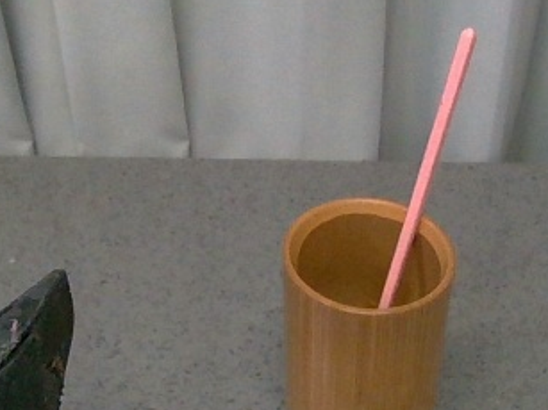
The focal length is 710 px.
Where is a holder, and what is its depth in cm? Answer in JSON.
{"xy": [366, 359], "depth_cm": 32.1}
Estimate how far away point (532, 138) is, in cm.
69.0
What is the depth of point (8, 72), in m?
0.608
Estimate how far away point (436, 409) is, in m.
0.412
